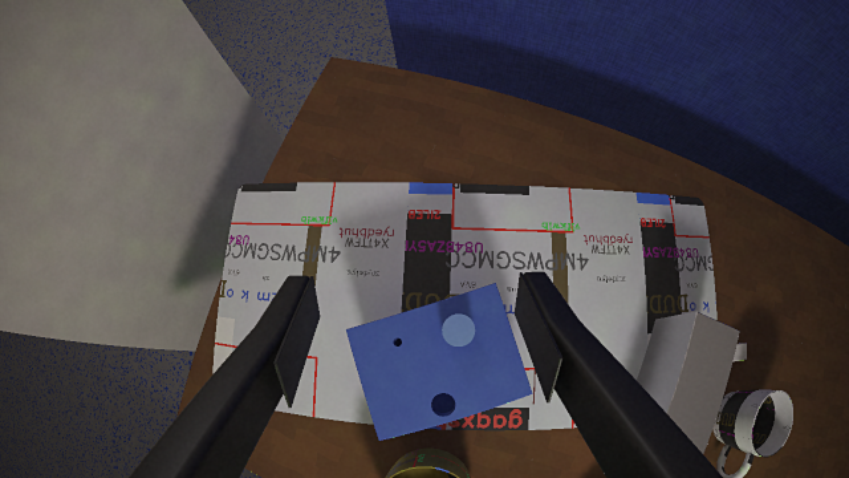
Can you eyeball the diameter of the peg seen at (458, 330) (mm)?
24 millimeters
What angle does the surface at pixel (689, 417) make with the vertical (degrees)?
90 degrees
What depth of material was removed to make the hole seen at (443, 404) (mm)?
16 millimeters
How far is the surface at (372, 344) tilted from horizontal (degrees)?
0 degrees
